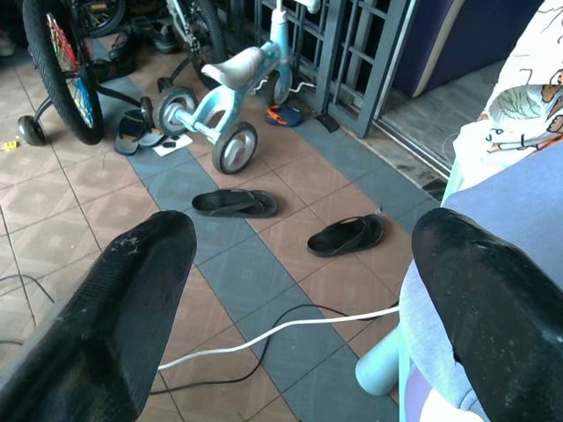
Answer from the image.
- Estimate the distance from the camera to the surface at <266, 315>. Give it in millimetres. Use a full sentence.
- The depth at the surface at <266, 315> is 923 millimetres.
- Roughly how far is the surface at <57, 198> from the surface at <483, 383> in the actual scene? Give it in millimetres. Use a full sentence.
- The segment joining the surface at <57, 198> and the surface at <483, 383> has a length of 1279 millimetres.
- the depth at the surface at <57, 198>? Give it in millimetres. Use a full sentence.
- Seen from the camera, the surface at <57, 198> lies at a depth of 1107 millimetres.
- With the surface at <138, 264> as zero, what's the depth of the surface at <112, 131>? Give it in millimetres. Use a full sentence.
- The depth offset of the surface at <112, 131> relative to the surface at <138, 264> is 1227 millimetres.
